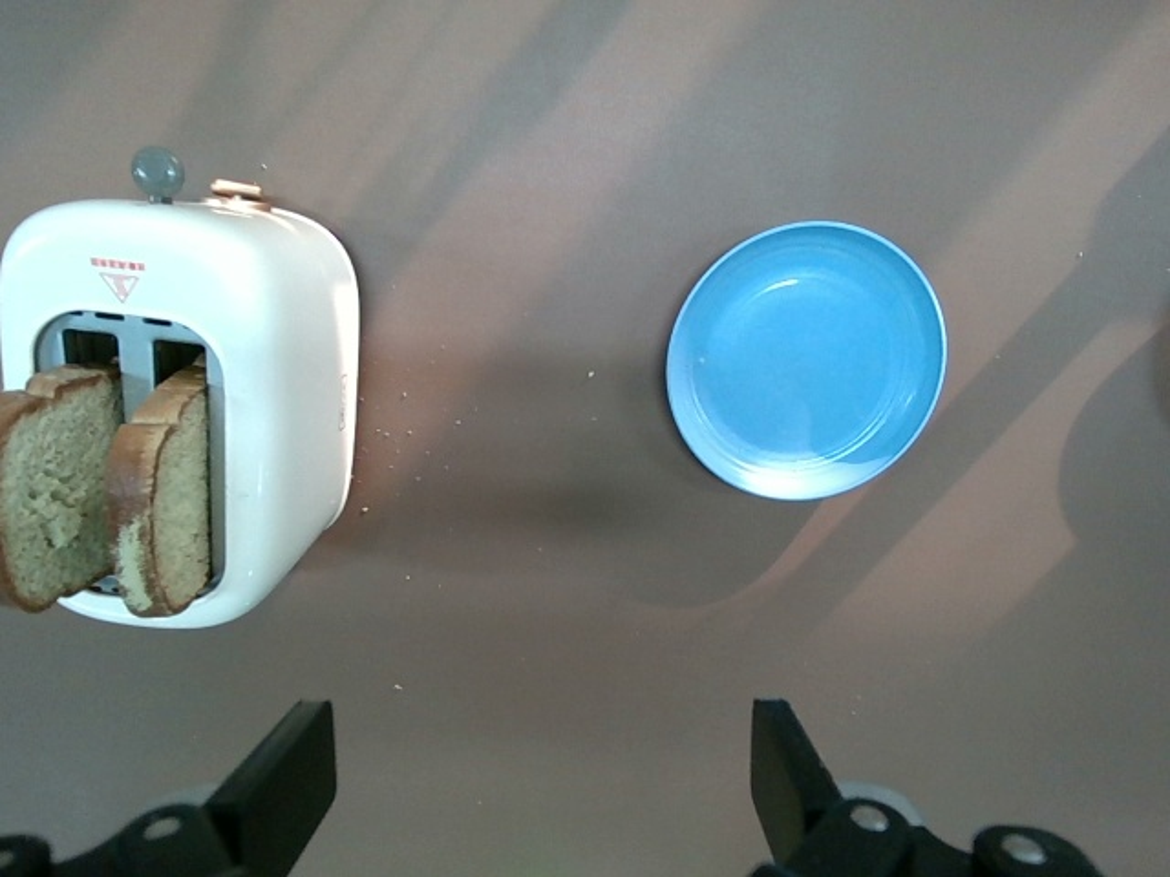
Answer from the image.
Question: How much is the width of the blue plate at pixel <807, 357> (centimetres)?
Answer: About 19.8 cm.

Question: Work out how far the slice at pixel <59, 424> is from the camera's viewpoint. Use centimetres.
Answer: 31.8 cm.

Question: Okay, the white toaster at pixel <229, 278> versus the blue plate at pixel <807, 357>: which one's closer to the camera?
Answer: Pretty sure it's the white toaster.

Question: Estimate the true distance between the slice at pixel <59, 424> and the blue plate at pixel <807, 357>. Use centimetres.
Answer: 44.8 cm

